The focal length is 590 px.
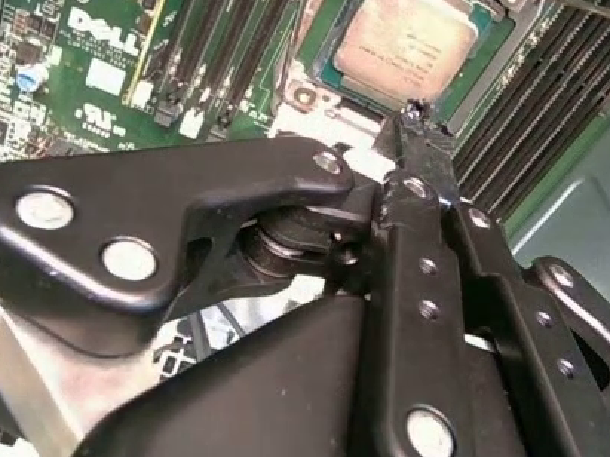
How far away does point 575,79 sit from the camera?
21.0 centimetres

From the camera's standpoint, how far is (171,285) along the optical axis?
0.07m

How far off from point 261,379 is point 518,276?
63 mm

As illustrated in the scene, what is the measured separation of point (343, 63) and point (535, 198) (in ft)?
0.34

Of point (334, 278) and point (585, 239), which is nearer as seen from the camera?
point (334, 278)

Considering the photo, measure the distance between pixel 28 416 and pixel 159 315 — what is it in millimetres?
18

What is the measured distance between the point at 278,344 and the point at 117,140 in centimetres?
19.8

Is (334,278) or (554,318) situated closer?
(554,318)

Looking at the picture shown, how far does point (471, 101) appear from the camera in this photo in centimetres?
22.2

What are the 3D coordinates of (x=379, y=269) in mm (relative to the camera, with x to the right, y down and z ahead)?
(12, 6, 92)

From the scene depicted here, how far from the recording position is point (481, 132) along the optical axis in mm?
227

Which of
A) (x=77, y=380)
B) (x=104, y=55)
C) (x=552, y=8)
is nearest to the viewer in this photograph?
(x=77, y=380)

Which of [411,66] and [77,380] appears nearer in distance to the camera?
[77,380]

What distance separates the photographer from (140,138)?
25.0 cm

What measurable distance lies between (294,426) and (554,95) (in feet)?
0.63

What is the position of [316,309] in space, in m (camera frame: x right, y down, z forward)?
(0.002, 0.011, 0.085)

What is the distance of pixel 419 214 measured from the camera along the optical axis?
111 millimetres

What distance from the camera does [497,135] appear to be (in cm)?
23.0

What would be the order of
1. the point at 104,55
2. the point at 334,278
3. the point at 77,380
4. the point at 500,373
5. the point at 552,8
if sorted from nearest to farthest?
1. the point at 77,380
2. the point at 500,373
3. the point at 334,278
4. the point at 552,8
5. the point at 104,55

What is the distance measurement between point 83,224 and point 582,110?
0.660 feet

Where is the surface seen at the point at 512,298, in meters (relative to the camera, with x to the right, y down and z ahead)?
(0.034, 0.012, 0.095)

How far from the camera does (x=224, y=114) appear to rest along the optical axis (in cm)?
22.7

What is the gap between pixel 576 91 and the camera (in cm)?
21.2
